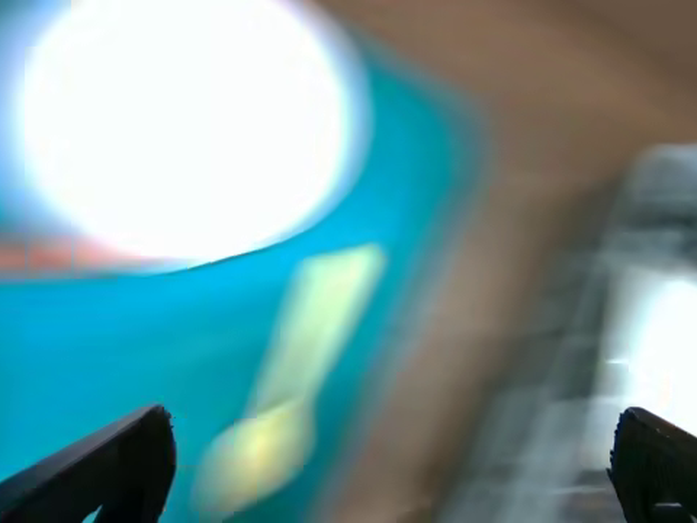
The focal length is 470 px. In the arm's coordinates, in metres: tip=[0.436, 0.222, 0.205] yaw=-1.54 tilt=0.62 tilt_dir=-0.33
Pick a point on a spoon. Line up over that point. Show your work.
Spoon: at (288, 392)
Spot straight below the gripper: (314, 363)
Gap right in the image ≈ -0.016 m
Gap up in the image ≈ -0.018 m
Image right, in the arm's axes = (cos(yaw), sin(yaw)) = (cos(-1.54), sin(-1.54)) = (0.031, -1.000)
Image up, in the arm's axes = (-sin(yaw), cos(yaw)) = (1.000, 0.031)
Move = gap right · image right + gap up · image up = -0.016 · (0.031, -1.000) + (-0.018) · (1.000, 0.031) = (-0.018, 0.015) m
Target = tip + move = (0.436, 0.222) + (-0.018, 0.015) = (0.418, 0.237) m
Distance to move = √((-0.018)² + 0.015²) = 0.023 m
Already lined up (within 0.02 m)? 0.023 ≥ 0.02, so no
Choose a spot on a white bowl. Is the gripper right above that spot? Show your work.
White bowl: at (687, 349)
Spot straight below the gripper: (314, 363)
Gap right in the image ≈ 0.262 m
Gap up in the image ≈ 0.007 m
Image right, in the arm's axes = (cos(yaw), sin(yaw)) = (cos(-1.54), sin(-1.54)) = (0.031, -1.000)
Image up, in the arm's axes = (-sin(yaw), cos(yaw)) = (1.000, 0.031)
Move = gap right · image right + gap up · image up = 0.262 · (0.031, -1.000) + 0.007 · (1.000, 0.031) = (0.015, -0.262) m
Target = tip + move = (0.436, 0.222) + (0.015, -0.262) = (0.451, -0.040) m
Distance to move = √(0.015² + (-0.262)²) = 0.262 m
Lined up (within 0.02 m)? 0.262 ≥ 0.02, so no
